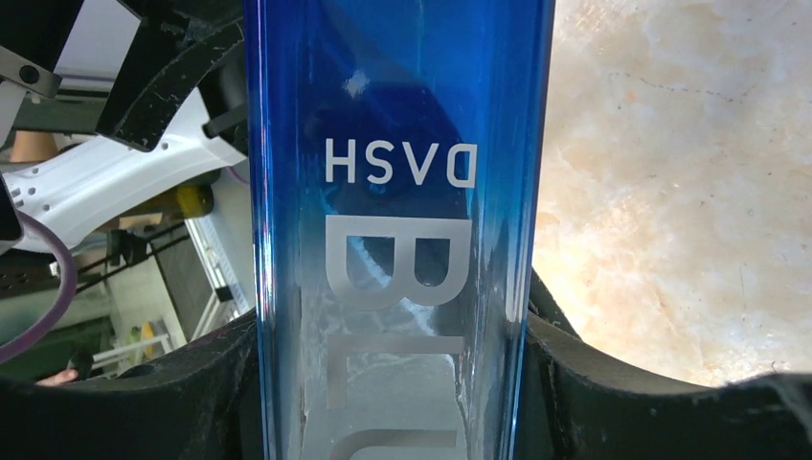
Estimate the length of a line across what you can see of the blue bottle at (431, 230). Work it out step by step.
Physical span ≈ 5.8 cm
Edge pixels: (255, 230), (532, 230)
Span in pixels = 532 − 255 = 277 px
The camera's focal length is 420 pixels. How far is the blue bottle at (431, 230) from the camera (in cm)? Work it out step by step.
Distance = focal length × physical span ÷ span in pixels = 420 × 5.8 ÷ 277 = 8.8 cm
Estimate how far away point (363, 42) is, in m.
0.079
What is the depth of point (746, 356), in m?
0.238
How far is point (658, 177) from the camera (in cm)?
25.3
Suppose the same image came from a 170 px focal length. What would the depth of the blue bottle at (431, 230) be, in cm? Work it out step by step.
Distance = focal length × physical span ÷ span in pixels = 170 × 5.8 ÷ 277 = 3.6 cm
